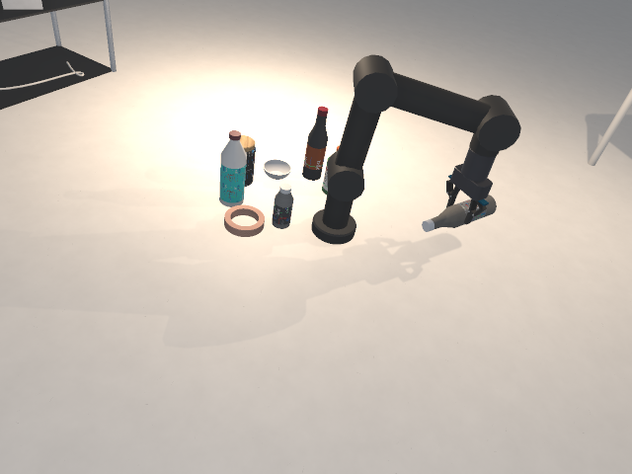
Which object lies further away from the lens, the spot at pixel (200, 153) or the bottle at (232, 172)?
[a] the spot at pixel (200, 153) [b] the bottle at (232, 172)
[a]

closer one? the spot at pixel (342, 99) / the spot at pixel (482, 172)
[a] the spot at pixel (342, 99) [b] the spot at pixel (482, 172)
[b]

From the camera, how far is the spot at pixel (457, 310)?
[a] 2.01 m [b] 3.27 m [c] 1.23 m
[c]

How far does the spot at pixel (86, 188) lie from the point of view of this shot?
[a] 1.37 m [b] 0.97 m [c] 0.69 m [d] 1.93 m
[a]

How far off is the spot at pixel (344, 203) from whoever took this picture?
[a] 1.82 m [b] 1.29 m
[b]

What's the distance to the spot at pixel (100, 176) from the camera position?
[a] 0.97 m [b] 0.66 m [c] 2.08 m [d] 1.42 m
[d]

